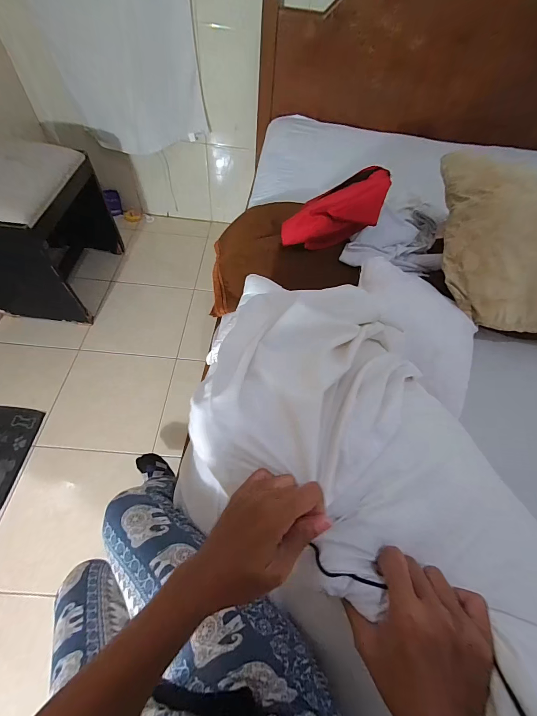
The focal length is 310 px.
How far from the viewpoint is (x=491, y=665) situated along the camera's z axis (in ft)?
0.71

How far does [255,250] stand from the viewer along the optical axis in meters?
0.83

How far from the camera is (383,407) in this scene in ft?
1.05

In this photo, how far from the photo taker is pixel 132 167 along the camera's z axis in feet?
5.30

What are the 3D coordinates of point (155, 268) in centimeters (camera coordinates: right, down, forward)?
(-58.3, -46.5, 159.9)

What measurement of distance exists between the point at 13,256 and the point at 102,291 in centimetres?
34.5

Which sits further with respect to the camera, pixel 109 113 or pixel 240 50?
pixel 109 113

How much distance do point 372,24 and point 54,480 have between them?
1.92 meters

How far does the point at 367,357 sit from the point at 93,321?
1357mm

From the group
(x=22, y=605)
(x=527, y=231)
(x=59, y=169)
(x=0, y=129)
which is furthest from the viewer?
(x=0, y=129)

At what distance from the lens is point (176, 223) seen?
1.78m

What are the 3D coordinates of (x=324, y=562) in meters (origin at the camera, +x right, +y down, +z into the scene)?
(0.048, 0.175, 0.264)

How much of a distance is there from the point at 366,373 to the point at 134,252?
1.62 metres

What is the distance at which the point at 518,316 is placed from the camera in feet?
2.14

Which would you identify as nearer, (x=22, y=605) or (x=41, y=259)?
(x=22, y=605)

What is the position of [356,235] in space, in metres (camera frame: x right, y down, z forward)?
(0.232, -0.324, 0.815)

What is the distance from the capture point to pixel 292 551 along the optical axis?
231 mm

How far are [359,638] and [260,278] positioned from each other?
1.886 ft

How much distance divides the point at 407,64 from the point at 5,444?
1986 millimetres

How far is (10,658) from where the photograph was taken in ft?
2.76

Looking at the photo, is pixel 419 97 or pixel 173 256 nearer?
pixel 419 97

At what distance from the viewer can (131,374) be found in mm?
1247

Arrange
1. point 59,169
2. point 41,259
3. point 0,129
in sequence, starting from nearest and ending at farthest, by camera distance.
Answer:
point 59,169 → point 41,259 → point 0,129
